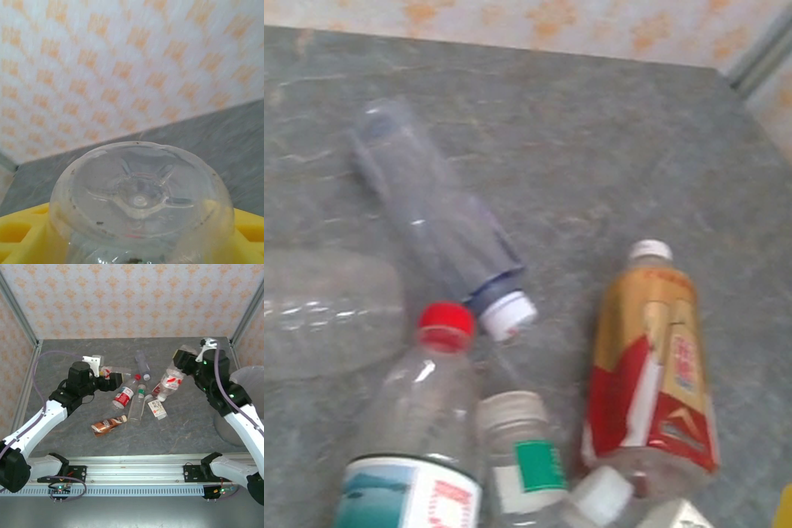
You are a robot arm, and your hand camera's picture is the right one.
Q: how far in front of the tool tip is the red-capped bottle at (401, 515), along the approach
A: 11 centimetres in the pointing direction.
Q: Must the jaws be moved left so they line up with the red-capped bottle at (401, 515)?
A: Yes
